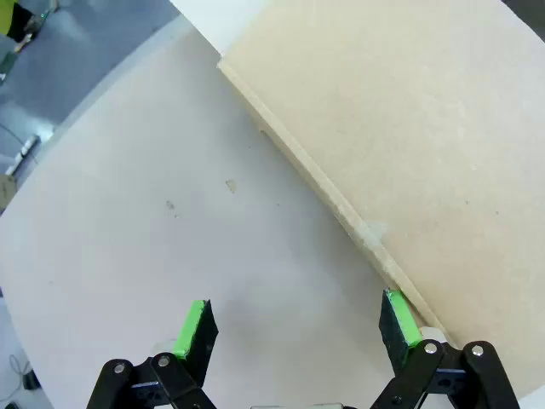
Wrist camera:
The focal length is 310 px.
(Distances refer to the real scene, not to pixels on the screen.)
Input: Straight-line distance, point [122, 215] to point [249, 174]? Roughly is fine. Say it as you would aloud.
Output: one hundred thirty-three millimetres
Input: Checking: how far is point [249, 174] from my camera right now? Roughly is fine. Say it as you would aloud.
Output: two hundred fifty-five millimetres
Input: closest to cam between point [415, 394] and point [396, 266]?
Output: point [415, 394]
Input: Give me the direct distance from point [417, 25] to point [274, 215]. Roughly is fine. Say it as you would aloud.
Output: one hundred seventy-three millimetres
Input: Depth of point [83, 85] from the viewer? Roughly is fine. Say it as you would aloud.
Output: one thousand three hundred eighty-four millimetres
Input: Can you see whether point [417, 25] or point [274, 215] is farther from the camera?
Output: point [274, 215]
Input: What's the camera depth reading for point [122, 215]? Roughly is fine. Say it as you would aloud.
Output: two hundred seventy-five millimetres
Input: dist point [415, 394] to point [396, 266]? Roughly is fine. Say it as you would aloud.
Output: seventy-two millimetres
